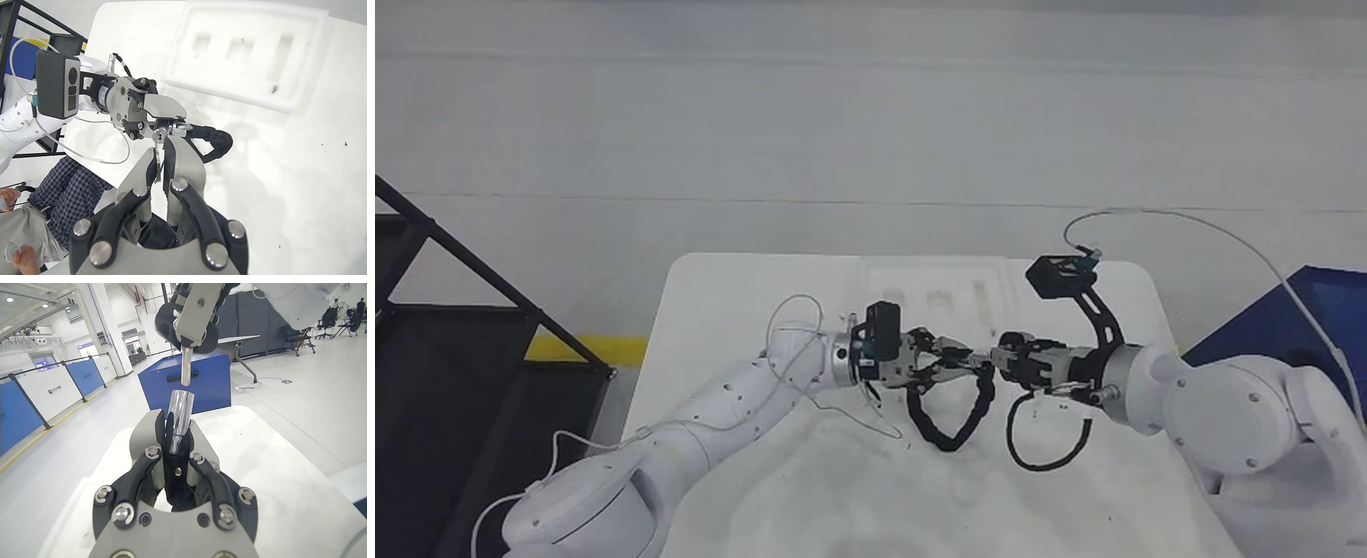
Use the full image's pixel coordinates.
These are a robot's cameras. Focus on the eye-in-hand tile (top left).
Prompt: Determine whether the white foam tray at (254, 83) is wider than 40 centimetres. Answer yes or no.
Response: no

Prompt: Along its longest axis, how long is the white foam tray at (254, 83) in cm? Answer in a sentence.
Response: I'd guess 31.3 centimetres.

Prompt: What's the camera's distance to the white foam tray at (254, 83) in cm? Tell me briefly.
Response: Roughly 31.9 centimetres from the viewpoint.

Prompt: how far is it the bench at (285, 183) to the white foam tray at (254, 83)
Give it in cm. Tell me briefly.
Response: Estimated: 22.9 centimetres.

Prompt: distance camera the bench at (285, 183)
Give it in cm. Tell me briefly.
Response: Estimated at 32.6 centimetres.

